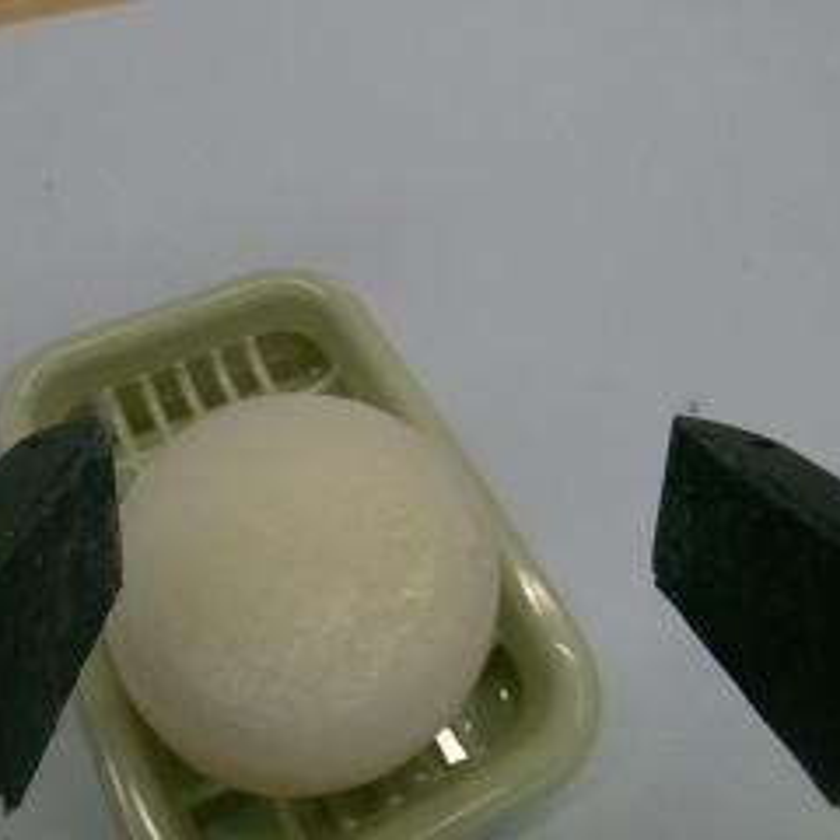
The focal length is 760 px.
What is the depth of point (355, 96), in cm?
26.3
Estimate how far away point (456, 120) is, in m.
0.257
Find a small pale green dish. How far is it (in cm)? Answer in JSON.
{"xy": [561, 691], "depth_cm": 13.1}
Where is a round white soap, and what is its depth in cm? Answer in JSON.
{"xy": [302, 607], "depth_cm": 11.5}
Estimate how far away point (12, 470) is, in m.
0.084
